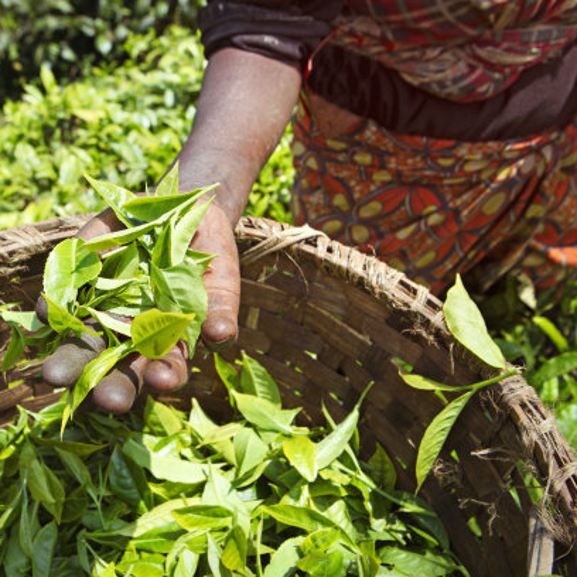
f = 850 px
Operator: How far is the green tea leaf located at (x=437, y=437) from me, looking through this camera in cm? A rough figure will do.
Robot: 61 cm
